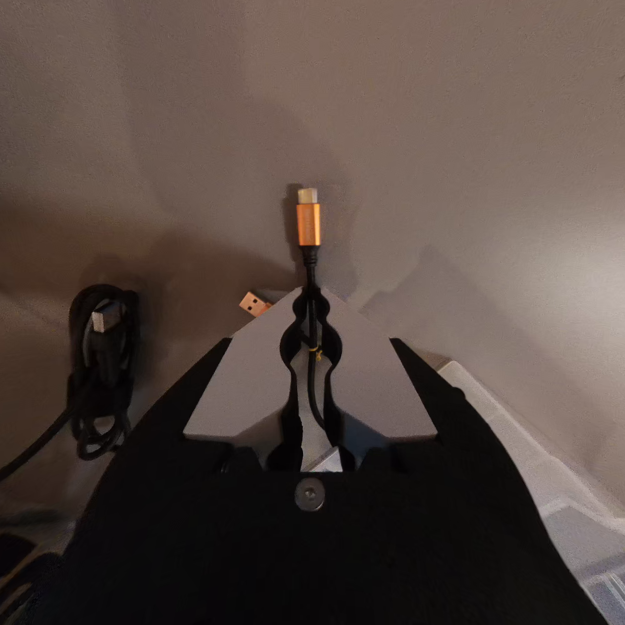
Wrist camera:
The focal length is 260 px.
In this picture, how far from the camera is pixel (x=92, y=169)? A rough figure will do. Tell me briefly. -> The distance from the camera to pixel (x=92, y=169) is 13 centimetres.
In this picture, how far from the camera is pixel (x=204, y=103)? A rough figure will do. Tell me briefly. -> The distance from the camera to pixel (x=204, y=103) is 12 centimetres.
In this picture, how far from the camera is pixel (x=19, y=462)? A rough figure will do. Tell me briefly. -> The distance from the camera to pixel (x=19, y=462) is 14 centimetres.
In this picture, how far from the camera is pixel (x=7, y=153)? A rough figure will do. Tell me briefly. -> The distance from the camera to pixel (x=7, y=153) is 13 centimetres.
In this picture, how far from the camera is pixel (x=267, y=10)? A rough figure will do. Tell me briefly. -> The distance from the camera to pixel (x=267, y=10) is 11 centimetres.
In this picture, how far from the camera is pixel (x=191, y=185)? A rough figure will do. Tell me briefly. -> The distance from the camera to pixel (x=191, y=185) is 13 centimetres.
